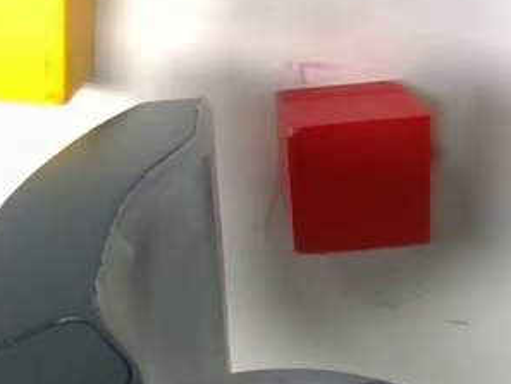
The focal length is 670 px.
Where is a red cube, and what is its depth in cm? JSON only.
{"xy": [357, 140], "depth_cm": 19.1}
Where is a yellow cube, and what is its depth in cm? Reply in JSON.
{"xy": [6, 7], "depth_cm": 17.6}
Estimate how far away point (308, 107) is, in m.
0.205
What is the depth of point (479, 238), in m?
0.241
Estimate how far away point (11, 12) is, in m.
0.176
